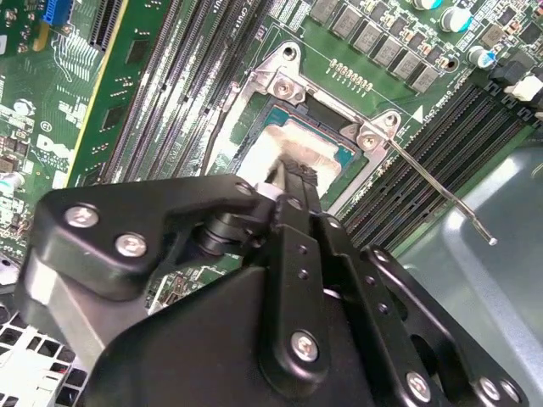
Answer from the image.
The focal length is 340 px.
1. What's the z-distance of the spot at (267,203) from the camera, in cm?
12.0
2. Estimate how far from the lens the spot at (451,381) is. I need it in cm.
8.5
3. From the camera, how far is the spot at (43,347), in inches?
9.4
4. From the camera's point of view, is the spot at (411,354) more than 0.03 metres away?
yes
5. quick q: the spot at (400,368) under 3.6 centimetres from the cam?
no
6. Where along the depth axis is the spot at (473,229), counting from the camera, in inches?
6.7
